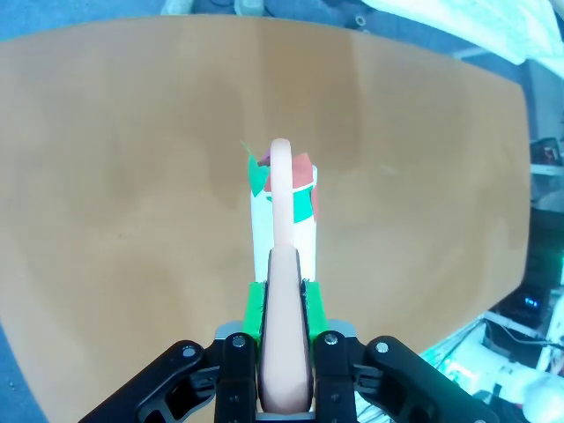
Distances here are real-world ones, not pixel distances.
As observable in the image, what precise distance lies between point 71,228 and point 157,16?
26.3cm

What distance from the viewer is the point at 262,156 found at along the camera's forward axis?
0.386 m

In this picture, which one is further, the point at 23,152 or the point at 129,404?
the point at 23,152

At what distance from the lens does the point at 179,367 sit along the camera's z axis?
0.296 feet

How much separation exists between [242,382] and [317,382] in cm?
2.2

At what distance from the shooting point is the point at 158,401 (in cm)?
8.0

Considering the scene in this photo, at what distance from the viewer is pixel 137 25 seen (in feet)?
0.976

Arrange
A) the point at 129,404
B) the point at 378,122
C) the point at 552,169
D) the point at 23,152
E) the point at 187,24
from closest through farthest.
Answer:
1. the point at 129,404
2. the point at 23,152
3. the point at 187,24
4. the point at 378,122
5. the point at 552,169

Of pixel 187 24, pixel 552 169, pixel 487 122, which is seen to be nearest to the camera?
pixel 187 24

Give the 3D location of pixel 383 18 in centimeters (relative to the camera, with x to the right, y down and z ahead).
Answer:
(50.1, -97.1, 131.0)

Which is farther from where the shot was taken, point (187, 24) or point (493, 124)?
point (493, 124)

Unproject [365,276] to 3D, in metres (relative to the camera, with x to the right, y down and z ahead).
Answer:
(0.129, 0.093, 0.479)

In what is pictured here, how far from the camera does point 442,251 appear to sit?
55.8cm

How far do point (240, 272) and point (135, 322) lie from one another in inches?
5.71

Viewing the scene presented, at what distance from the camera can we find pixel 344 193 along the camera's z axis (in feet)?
1.454

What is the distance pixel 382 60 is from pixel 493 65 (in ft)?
7.588

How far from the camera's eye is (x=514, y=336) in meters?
1.620

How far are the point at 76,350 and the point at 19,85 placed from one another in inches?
12.59

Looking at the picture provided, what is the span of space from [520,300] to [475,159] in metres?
2.284

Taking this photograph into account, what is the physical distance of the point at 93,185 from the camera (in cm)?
30.7

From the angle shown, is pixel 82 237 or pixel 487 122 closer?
pixel 82 237

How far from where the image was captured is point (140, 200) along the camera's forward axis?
0.332 metres

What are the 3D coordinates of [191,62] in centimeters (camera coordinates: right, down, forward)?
(-10.5, -18.0, 33.3)
